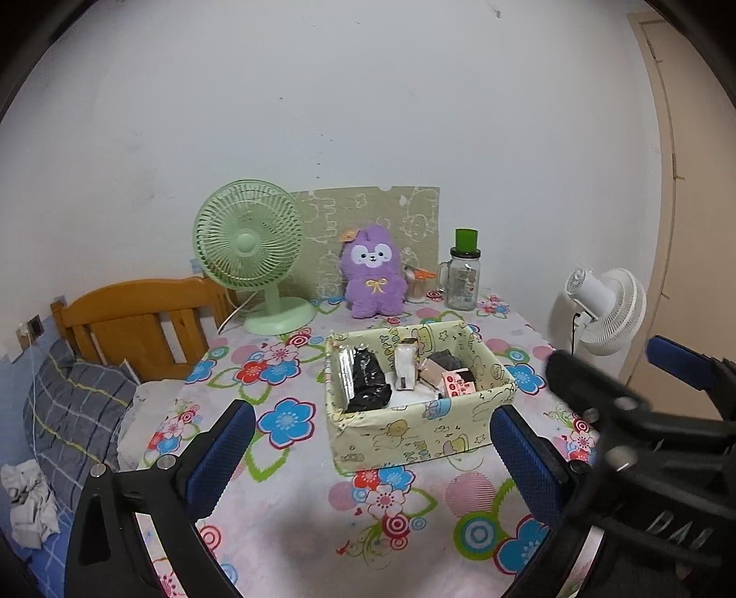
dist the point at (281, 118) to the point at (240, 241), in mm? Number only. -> 364
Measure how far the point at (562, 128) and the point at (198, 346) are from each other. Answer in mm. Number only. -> 1315
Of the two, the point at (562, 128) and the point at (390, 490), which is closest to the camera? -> point at (390, 490)
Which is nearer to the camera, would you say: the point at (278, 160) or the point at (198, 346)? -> point at (278, 160)
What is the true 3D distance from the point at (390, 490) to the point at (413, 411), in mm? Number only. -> 101
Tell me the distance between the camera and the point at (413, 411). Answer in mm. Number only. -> 248
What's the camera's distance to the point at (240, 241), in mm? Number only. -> 438
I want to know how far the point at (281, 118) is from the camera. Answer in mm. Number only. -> 531
